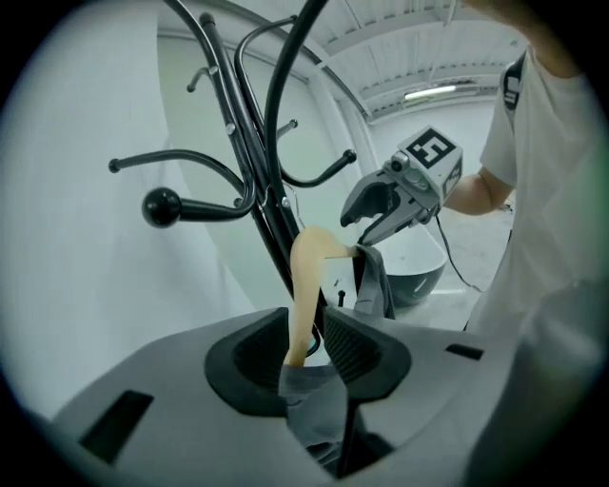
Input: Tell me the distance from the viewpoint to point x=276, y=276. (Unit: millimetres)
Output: around 706 millimetres
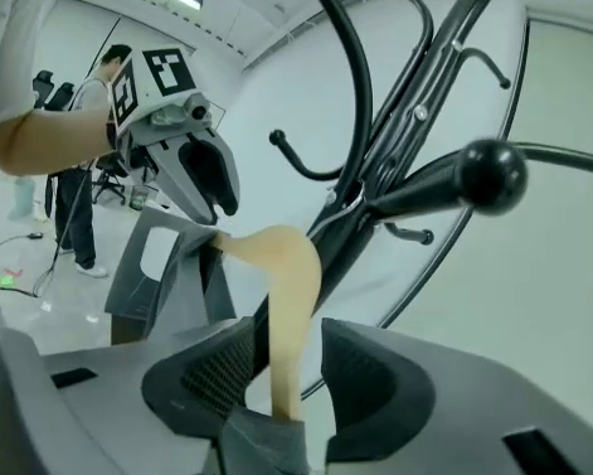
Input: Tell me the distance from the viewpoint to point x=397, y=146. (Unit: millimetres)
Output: around 132 millimetres
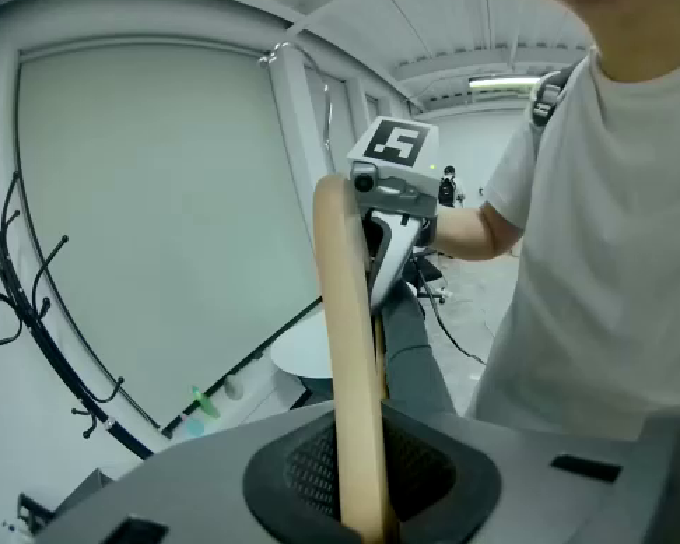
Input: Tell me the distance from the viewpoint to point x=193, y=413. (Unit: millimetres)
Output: around 1016 millimetres
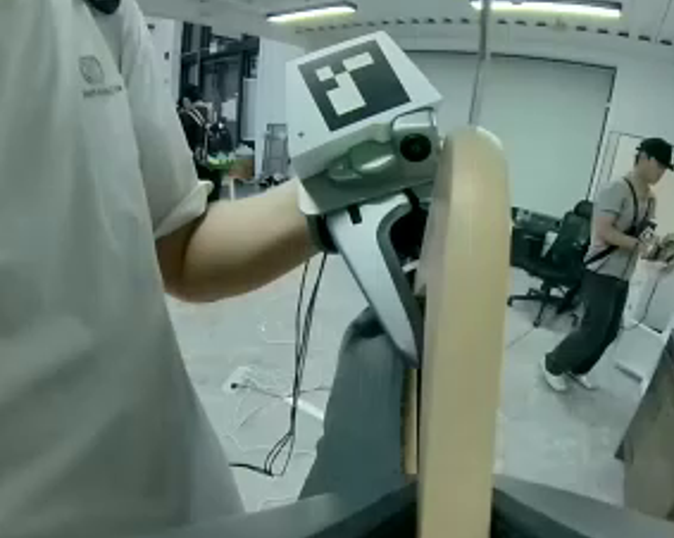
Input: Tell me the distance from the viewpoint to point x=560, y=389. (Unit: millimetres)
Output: around 1806 millimetres
